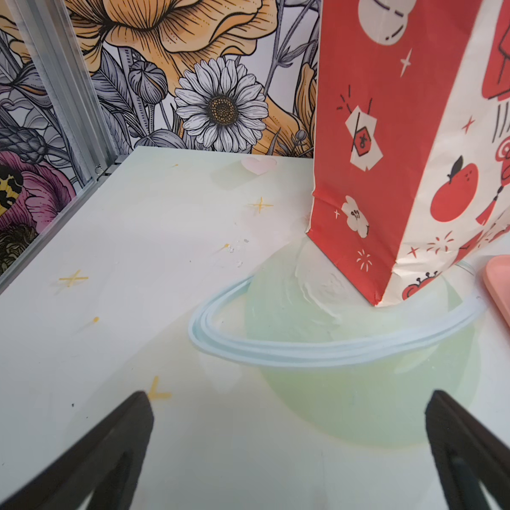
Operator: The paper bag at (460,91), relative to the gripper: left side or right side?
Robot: right
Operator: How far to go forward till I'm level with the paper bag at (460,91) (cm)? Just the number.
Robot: 9
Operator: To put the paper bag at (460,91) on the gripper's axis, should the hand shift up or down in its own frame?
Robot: up
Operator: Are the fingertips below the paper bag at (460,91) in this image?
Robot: yes
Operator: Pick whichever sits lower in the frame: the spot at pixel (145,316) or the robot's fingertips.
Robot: the robot's fingertips
